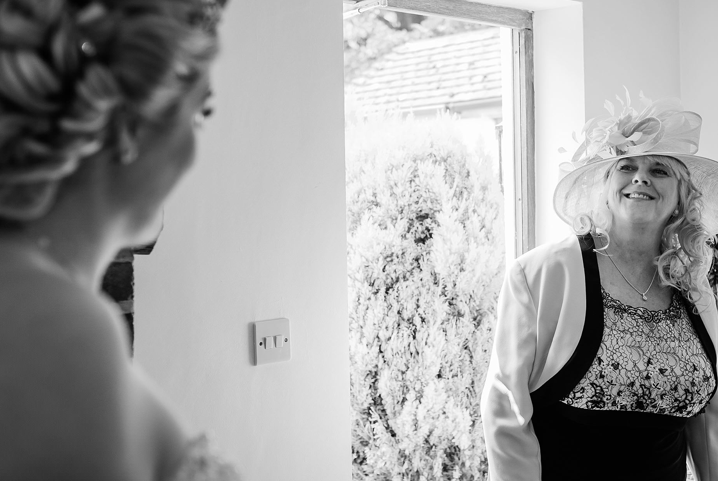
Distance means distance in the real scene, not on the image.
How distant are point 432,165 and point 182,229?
105cm

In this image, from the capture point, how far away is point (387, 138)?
219 cm

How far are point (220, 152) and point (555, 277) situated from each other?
2.41 ft

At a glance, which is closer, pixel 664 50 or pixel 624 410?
pixel 624 410

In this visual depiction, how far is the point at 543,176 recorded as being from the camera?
2.39m

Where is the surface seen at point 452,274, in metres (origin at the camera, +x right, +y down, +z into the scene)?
(0.29, 0.10, 2.23)

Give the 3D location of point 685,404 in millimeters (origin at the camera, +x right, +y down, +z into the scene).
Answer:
(672, 339, 1498)

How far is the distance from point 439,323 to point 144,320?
3.50ft

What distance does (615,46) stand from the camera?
2.36 m

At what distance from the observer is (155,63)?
72cm

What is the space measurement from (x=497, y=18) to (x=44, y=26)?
181 cm

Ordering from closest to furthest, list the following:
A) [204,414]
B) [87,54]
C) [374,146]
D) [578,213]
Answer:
[87,54], [204,414], [578,213], [374,146]

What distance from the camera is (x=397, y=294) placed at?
7.03ft

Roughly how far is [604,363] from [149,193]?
1.03 meters

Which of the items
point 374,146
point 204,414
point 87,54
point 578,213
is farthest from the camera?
point 374,146

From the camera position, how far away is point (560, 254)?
155 cm

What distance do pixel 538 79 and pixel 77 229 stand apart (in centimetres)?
194

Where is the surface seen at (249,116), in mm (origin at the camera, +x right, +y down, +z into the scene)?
(-221, -251, 1461)

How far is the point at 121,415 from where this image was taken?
717mm

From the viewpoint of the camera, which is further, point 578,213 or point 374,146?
point 374,146

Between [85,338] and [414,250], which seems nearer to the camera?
[85,338]

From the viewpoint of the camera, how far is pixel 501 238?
2.37m

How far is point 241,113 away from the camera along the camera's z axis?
4.75ft
